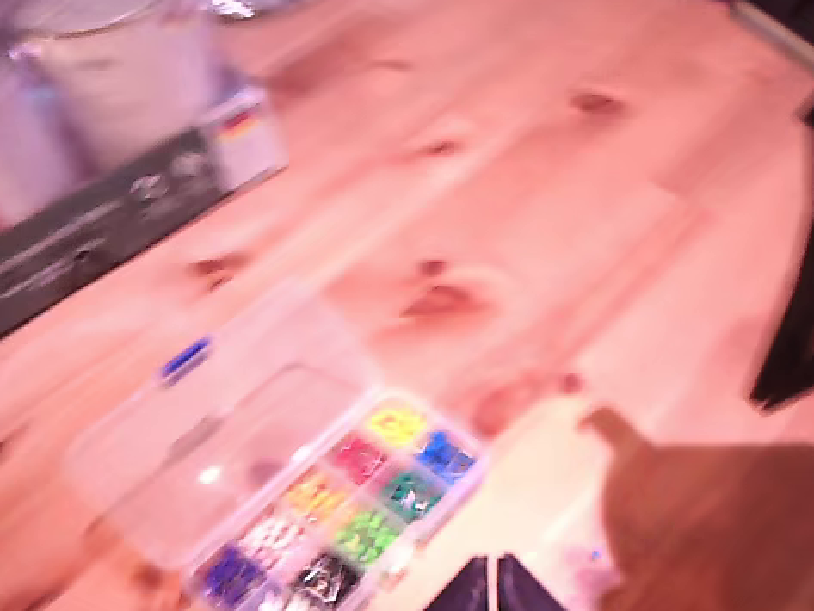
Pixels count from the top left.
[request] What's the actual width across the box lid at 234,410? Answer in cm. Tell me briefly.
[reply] Around 7.1 cm, I'd say.
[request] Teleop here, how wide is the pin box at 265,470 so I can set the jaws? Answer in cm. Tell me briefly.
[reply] About 13.3 cm, judging by the image.
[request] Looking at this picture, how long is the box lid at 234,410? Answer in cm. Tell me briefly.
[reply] Maybe 15.0 cm.
